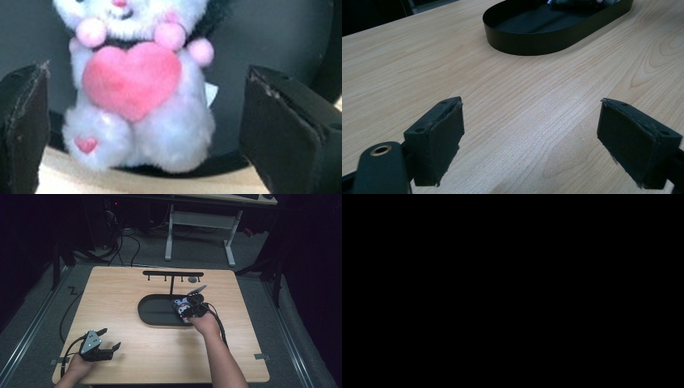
how far away is the small plush toy near (142,46) from the camera in this shot
Tell me briefly.
It's roughly 11.7 cm from the lens.
What's the camera depth reading for the point at (150,119)? Tell me briefly.
I'd say 11.4 cm.
What's the z-distance of the point at (184,120) from the camera? Tell me briefly.
About 11.2 cm.
